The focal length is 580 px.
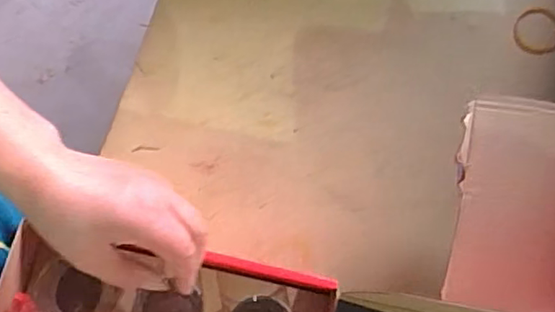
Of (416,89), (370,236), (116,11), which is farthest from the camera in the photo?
(116,11)

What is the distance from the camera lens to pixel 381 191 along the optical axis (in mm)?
613

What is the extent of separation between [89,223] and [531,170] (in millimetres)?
380

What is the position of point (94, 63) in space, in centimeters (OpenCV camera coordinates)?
(-44.8, -22.8, 141.0)

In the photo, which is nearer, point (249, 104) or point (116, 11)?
point (249, 104)

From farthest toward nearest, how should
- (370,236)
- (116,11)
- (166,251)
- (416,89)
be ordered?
1. (116,11)
2. (416,89)
3. (370,236)
4. (166,251)

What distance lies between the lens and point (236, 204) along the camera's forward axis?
61.3 centimetres

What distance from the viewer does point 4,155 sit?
14.46 inches

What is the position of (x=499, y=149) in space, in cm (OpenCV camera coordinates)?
(20.3, -0.6, 52.9)

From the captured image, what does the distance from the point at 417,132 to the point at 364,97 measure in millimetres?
70

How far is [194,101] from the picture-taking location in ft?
2.102

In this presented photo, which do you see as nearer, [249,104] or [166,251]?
[166,251]

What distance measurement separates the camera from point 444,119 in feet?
2.116

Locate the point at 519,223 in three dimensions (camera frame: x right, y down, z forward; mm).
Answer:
(213, 59, 511)

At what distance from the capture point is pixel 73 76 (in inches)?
55.27

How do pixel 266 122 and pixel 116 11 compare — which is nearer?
pixel 266 122

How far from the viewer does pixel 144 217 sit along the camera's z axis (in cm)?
38.0

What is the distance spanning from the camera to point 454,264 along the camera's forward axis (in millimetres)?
508

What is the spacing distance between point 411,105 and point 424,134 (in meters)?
0.036

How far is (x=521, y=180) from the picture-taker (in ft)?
1.705

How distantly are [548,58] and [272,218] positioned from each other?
0.364 meters

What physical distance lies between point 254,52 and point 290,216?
191mm

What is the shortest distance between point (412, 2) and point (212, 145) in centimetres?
28.9
